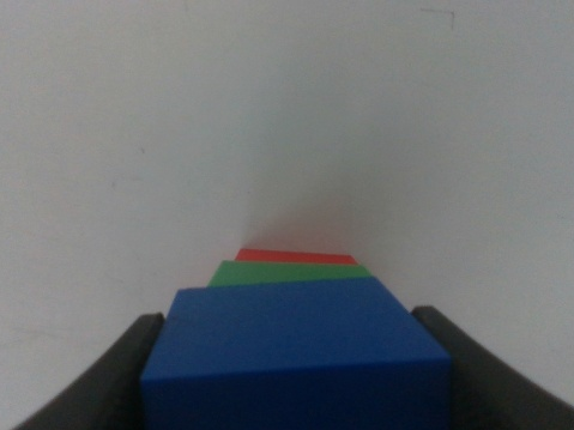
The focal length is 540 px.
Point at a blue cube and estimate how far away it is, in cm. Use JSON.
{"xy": [297, 355], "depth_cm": 10.3}
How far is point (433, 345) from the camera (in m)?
0.099
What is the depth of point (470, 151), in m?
0.242
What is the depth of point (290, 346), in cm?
10.7
